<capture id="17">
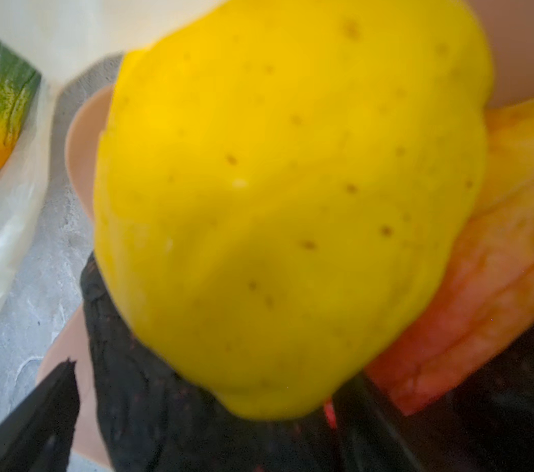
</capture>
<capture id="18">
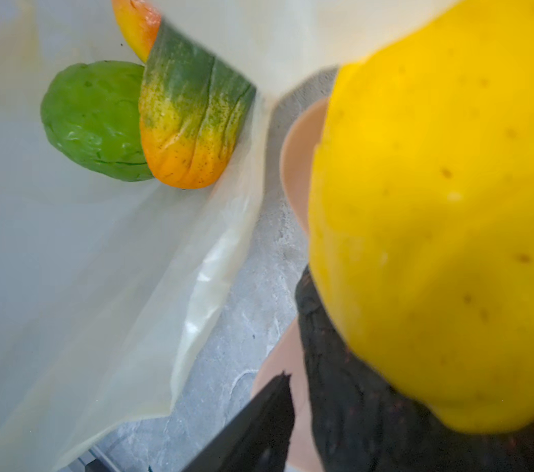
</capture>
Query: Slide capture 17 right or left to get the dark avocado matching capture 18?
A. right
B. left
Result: A
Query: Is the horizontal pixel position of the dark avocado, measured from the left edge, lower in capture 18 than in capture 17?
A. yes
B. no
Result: B
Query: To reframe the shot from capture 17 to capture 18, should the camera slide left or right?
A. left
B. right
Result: A
